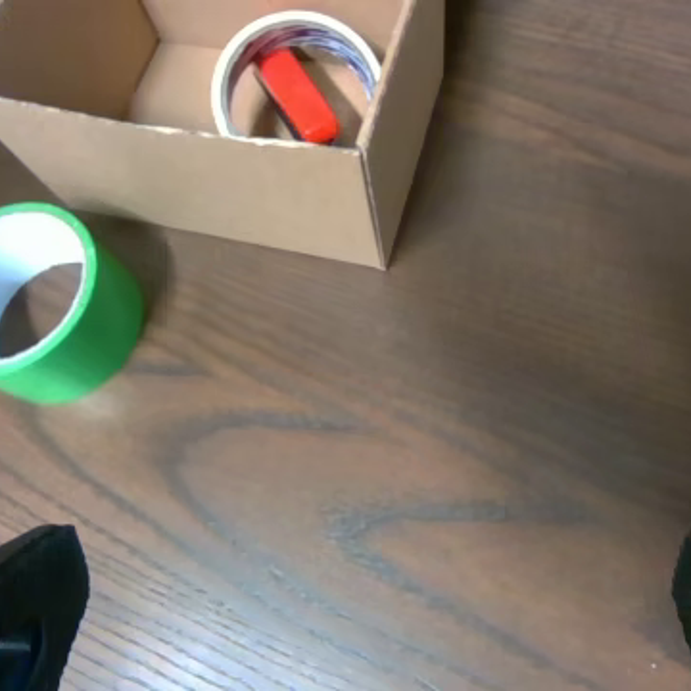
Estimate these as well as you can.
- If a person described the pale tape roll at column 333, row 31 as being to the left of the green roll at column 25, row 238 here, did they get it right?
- no
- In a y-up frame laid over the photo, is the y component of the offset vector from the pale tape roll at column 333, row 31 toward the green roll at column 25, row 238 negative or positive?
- negative
